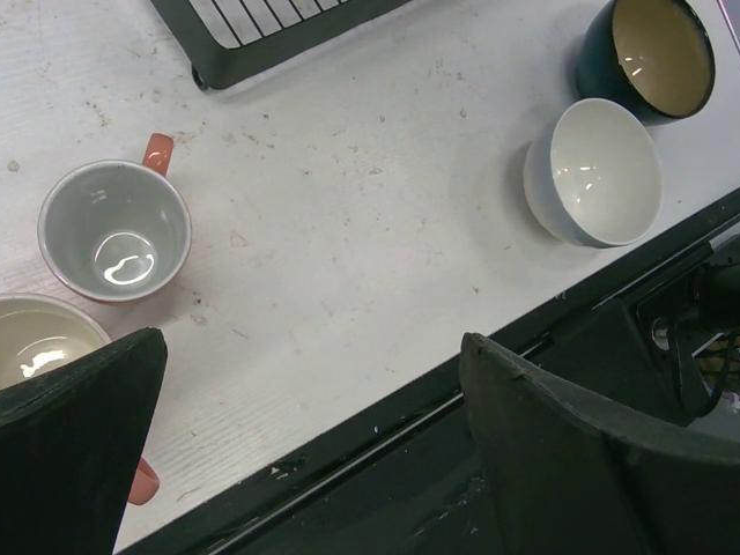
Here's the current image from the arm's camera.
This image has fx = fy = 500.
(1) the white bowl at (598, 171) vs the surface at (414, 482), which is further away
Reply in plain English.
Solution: The white bowl at (598, 171) is further away.
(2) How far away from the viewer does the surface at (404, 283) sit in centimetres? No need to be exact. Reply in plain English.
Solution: Approximately 39cm.
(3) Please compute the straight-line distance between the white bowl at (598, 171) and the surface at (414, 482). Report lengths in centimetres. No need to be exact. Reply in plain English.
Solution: About 30cm.
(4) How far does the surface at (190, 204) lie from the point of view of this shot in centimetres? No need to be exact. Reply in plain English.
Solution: I'd estimate 33cm.
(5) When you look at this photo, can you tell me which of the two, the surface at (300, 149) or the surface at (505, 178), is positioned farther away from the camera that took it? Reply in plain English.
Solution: The surface at (505, 178) is the more distant one.
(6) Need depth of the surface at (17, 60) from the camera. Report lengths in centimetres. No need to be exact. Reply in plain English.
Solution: Roughly 29cm from the viewpoint.
